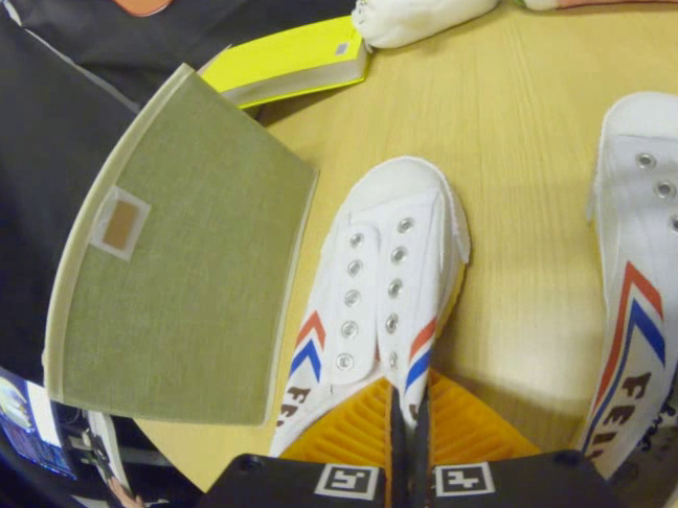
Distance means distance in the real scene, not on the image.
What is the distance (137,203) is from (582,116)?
0.953 ft

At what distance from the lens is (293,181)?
0.946 ft

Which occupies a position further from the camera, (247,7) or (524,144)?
(247,7)

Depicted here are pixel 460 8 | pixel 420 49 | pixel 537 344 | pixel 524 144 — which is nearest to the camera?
pixel 537 344

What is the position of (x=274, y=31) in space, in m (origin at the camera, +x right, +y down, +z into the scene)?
(-0.176, -0.544, 0.573)

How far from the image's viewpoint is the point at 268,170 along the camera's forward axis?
0.27 metres

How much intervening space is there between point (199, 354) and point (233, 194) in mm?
132

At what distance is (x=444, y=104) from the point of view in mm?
245

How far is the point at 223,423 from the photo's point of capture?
204 mm

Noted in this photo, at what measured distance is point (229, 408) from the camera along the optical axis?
21.1 cm

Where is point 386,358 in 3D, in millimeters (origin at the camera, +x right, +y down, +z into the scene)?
(18, 49, 130)

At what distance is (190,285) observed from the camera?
207mm

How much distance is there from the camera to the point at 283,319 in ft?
0.84

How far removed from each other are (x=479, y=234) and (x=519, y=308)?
0.180 feet

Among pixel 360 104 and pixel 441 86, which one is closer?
pixel 441 86

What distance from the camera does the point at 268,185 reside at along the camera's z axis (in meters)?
0.27

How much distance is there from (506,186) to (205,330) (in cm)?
22.0

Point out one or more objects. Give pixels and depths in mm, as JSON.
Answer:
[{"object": "table", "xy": [526, 113], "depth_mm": 188}, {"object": "storage box", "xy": [182, 270], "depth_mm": 203}, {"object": "yellow book", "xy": [291, 61], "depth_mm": 349}]
